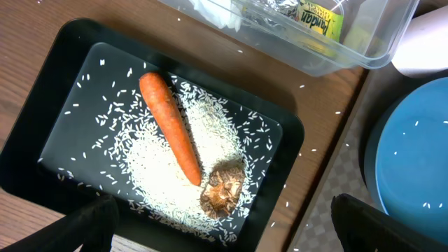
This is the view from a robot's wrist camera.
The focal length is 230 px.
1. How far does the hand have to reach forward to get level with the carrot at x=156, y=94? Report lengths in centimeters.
16.0
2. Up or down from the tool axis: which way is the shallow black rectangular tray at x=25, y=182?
down
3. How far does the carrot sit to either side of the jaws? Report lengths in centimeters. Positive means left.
7.3
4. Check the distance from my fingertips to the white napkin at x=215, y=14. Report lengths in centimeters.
20.8
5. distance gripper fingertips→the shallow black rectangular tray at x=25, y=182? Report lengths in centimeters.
26.3
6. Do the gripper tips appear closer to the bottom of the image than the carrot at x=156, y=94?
yes
